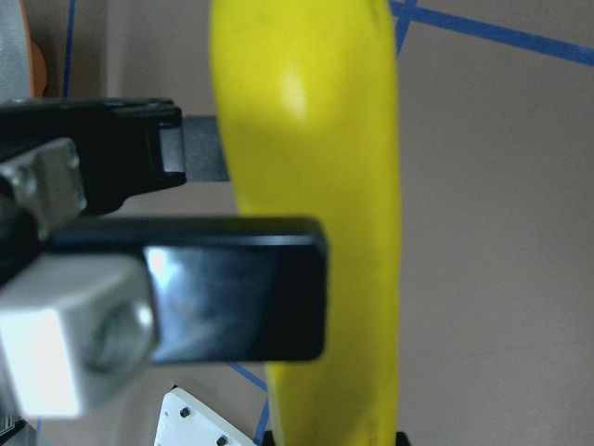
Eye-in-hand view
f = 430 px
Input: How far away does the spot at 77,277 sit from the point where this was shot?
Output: around 6.2 cm
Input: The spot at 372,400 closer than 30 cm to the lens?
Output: yes
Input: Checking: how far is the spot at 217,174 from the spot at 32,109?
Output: around 5.2 cm
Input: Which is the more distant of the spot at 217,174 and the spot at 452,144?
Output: the spot at 452,144
